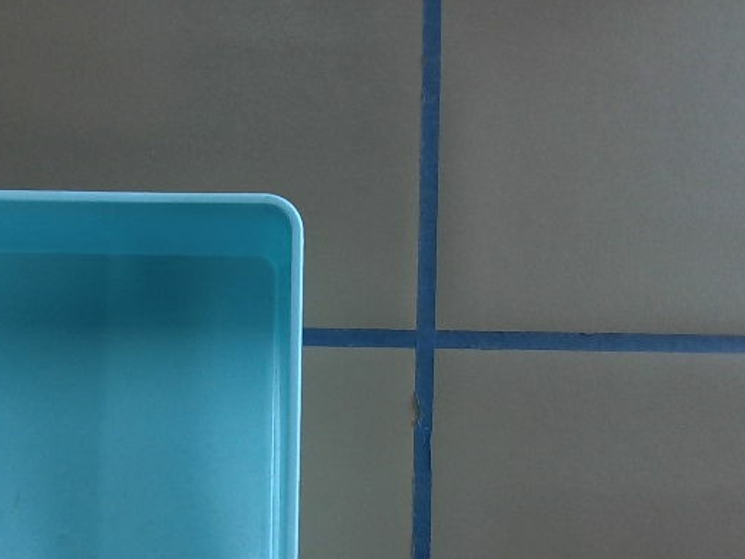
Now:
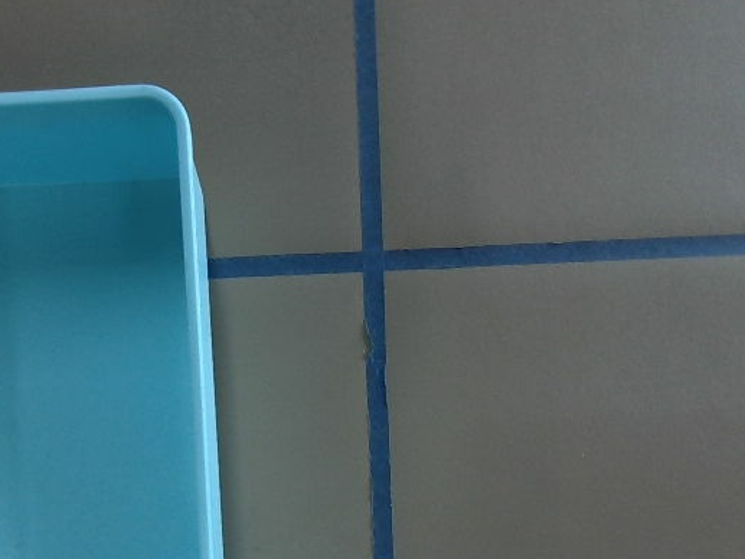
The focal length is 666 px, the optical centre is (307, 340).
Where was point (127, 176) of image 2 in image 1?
[216, 253]
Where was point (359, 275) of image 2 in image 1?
[412, 351]
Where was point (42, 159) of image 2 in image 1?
[152, 237]
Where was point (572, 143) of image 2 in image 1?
[605, 247]
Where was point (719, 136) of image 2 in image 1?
[732, 249]
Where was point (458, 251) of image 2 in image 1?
[501, 335]
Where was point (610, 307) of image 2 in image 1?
[632, 393]
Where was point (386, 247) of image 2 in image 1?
[438, 327]
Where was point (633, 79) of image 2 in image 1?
[659, 196]
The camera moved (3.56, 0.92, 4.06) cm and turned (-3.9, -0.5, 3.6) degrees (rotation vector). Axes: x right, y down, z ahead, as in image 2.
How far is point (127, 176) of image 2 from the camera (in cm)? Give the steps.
Same point in image 1: (216, 253)
Lens distortion: small
Without the rotation = (216, 253) rotated by (3.9, 0.5, -3.6) degrees = (214, 212)
Shift in x = 214 - 127 = 87 px
Pixels from centre = 214 - 307 = -93 px
Depth = (focal length × move right - pixels from centre × move ahead) / shift = (666 × 3.56 - (-93) × 4.06) / 87 = (2370.96 - (-377.58)) / 87 = 2748.54 / 87 = 31.6 cm
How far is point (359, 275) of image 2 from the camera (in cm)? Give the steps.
Same point in image 1: (412, 351)
Lens distortion: small
Without the rotation = (412, 351) rotated by (3.9, 0.5, -3.6) degrees = (417, 299)
Shift in x = 417 - 359 = 58 px
Pixels from centre = 417 - 307 = 110 px
Depth = (focal length × move right - pixels from centre × move ahead) / shift = (666 × 3.56 - 110 × 4.06) / 58 = (2370.96 - 446.6) / 58 = 1924.36 / 58 = 33.2 cm
